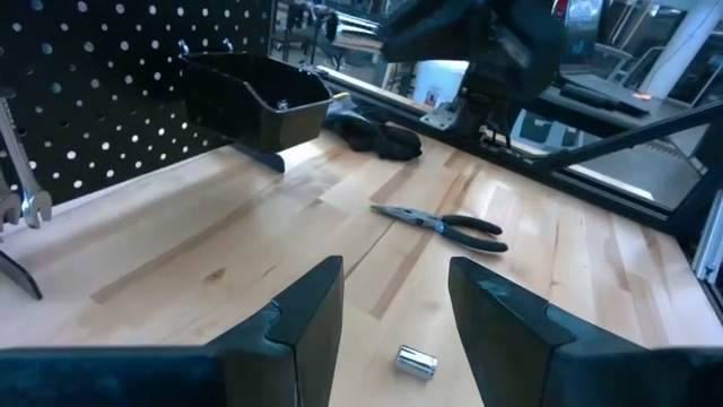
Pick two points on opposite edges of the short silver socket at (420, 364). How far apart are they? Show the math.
Real span ≈ 2.9 cm
Opposite edges: (397, 355), (435, 371)
Apparent span = √((435 − 397)² + (371 − 355)²) = 41 px
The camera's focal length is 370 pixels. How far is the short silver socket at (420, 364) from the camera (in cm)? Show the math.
Depth = focal length × real span / apparent span = 370 × 2.9 / 41 = 26.2 cm
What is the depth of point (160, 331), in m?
0.236
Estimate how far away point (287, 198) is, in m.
0.397
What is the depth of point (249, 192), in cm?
38.9
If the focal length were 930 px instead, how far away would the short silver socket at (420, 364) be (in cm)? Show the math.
Depth = focal length × real span / apparent span = 930 × 2.9 / 41 = 65.8 cm
